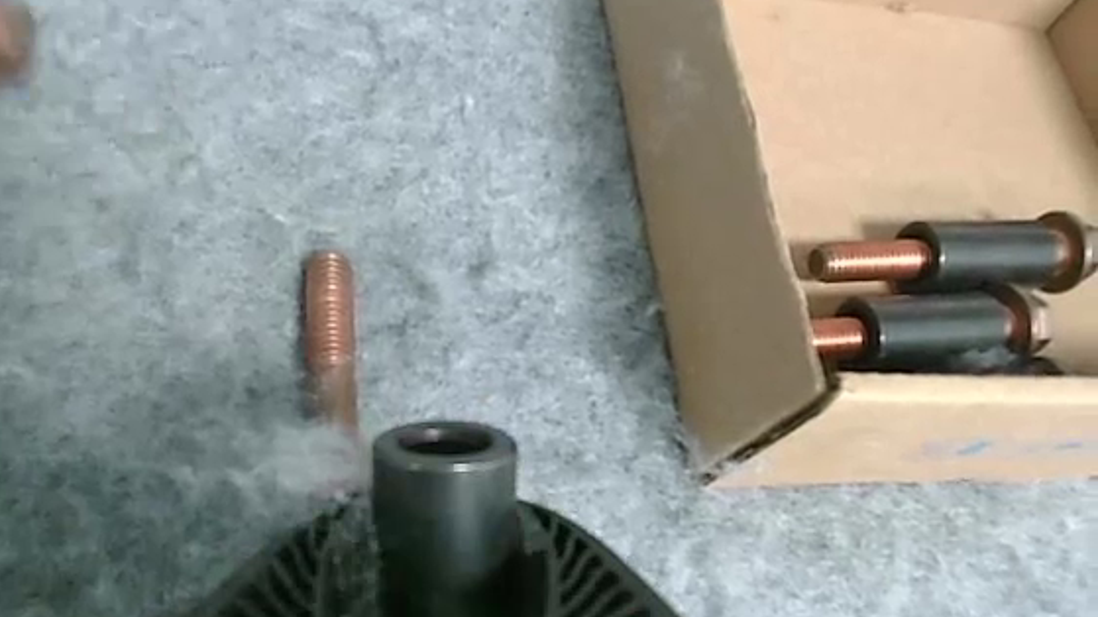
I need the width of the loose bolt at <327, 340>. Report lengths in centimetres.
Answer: 1.1 cm, roughly.
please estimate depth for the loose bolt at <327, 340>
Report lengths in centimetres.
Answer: The loose bolt at <327, 340> sits about 17.2 cm away.
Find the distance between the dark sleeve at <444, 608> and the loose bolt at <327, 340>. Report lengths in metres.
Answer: My estimate is 0.072 m.
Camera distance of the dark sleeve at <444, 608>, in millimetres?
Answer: 114 mm.
